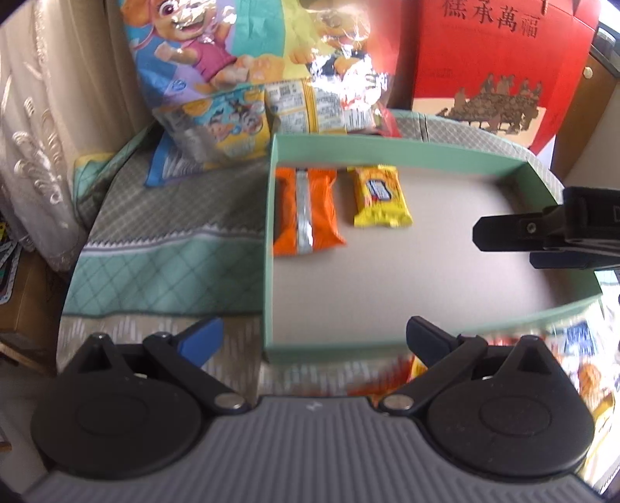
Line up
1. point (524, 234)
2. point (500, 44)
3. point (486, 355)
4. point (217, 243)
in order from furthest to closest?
1. point (500, 44)
2. point (217, 243)
3. point (524, 234)
4. point (486, 355)

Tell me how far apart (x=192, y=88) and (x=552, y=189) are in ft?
1.94

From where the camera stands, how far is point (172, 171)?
0.34 metres

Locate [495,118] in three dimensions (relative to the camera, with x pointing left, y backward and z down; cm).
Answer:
(-36.4, -44.8, -26.0)

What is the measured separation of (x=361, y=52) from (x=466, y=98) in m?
0.24

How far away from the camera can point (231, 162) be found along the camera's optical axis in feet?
1.13

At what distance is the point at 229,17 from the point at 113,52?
195 millimetres

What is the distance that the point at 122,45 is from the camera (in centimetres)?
25.5

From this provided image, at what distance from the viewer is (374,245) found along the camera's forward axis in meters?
0.29

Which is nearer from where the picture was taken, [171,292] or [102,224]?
[171,292]

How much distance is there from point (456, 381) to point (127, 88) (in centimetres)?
49.7

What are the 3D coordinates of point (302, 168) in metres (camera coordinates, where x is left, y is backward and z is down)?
(0.013, -0.339, -0.097)

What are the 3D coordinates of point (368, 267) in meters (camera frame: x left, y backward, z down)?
(-0.053, -0.273, 0.018)

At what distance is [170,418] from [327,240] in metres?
0.23

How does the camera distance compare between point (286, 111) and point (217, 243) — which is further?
point (286, 111)

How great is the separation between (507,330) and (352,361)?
0.14m

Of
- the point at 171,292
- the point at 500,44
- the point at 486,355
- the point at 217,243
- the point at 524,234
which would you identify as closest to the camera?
the point at 486,355

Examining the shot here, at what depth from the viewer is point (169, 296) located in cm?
23.8

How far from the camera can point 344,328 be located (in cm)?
23.7

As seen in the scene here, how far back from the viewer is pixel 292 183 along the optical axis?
0.30m

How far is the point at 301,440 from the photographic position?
1.89 inches

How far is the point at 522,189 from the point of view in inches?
13.84

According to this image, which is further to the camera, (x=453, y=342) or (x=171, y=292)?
(x=171, y=292)
